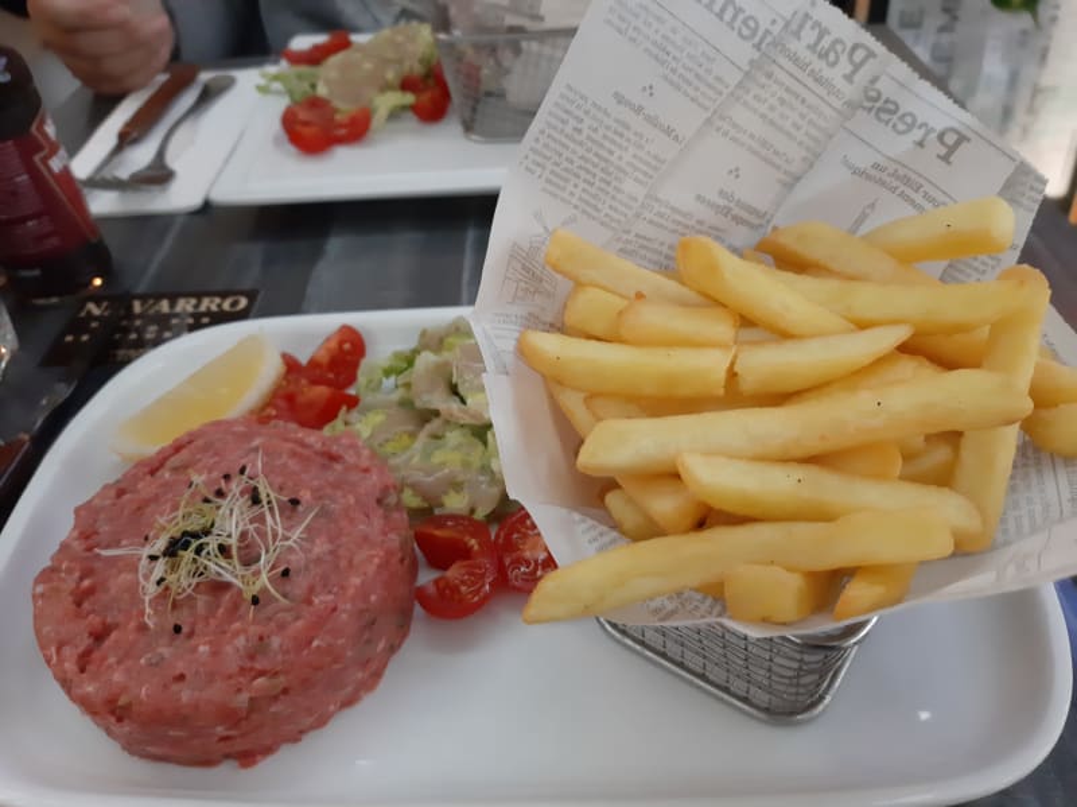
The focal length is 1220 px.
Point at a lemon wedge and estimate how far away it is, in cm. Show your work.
Location: (203, 398)
Opposite edges: (113, 450), (279, 353)
Size in the image = √((279 − 113)² + (450 − 353)²) = 192 px
True size ≈ 6.1 cm
Depth = focal length × true size / size in the image = 1220 × 6.1 / 192 = 38.8 cm
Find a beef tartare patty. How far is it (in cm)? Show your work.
Location: (220, 627)
Opposite edges: (61, 686), (403, 511)
Size in the image = √((403 − 61)² + (686 − 511)²) = 384 px
True size ≈ 9.5 cm
Depth = focal length × true size / size in the image = 1220 × 9.5 / 384 = 30.2 cm
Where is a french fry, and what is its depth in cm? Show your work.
Location: (807, 423)
Opposite edges: (576, 460), (1025, 395)
Size in the image = √((1025 − 576)² + (460 − 395)²) = 454 px
True size ≈ 9.8 cm
Depth = focal length × true size / size in the image = 1220 × 9.8 / 454 = 26.3 cm
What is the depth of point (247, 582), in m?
0.298
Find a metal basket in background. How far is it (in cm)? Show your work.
Location: (751, 664)
Opposite edges: (601, 624), (843, 675)
Size in the image = √((843 − 601)² + (675 − 624)²) = 247 px
True size ≈ 5.9 cm
Depth = focal length × true size / size in the image = 1220 × 5.9 / 247 = 29.1 cm
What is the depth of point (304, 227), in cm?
52.0
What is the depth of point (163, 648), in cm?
29.2
